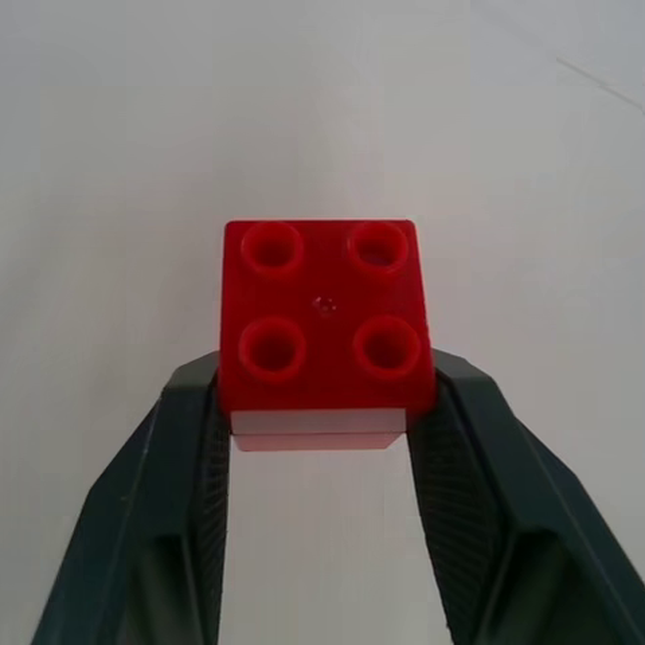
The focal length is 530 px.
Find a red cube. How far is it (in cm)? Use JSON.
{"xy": [323, 312], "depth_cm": 8.0}
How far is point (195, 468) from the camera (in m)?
0.06
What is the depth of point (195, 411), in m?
0.07
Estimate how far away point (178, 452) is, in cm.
6.5
